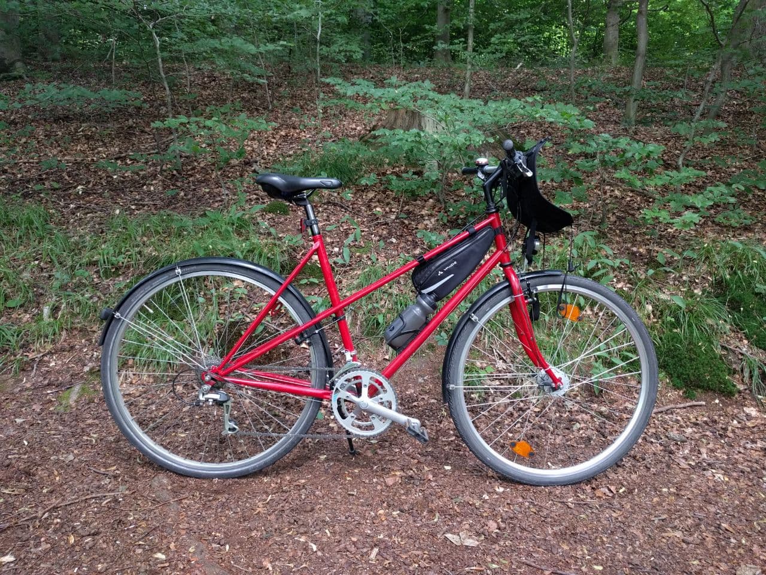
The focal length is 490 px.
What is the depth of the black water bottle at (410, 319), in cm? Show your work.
Edge pixels: (432, 297), (387, 345)
True size ≈ 29.1 cm
Apparent size = sqrt((432 - 387)^2 + (345 - 297)^2) = 66 px
Distance = focal length * true size / apparent size = 490 * 29.1 / 66 = 216.0 cm
